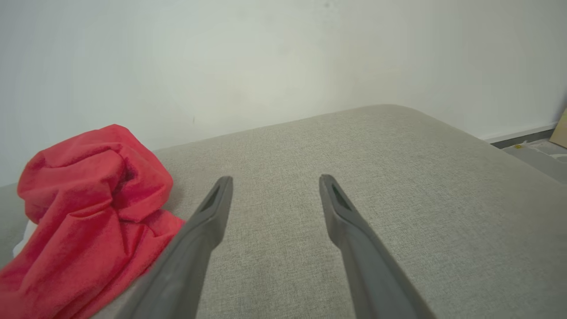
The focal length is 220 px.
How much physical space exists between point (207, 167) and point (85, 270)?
186 millimetres

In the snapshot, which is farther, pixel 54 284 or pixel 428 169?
pixel 428 169

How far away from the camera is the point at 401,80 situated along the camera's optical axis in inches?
23.58

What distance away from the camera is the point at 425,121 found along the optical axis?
0.375 metres

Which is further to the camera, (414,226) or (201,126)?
(201,126)

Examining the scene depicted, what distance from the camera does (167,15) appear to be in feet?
1.515

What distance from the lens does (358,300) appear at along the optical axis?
66mm

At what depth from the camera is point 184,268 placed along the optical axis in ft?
0.212

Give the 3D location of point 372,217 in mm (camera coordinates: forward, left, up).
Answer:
(210, -85, -40)

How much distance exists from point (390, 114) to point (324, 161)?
214mm

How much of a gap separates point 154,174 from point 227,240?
0.106 metres

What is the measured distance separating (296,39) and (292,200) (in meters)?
0.452

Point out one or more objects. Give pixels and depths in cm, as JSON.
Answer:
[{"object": "garment", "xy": [88, 199], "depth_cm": 18.7}]

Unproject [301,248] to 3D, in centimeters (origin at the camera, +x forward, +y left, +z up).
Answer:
(19.5, -1.5, -6.5)

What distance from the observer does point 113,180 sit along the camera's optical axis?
0.205 m

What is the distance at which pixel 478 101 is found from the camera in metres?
0.662

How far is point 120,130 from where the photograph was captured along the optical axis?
0.280m

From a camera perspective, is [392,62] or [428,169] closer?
[428,169]
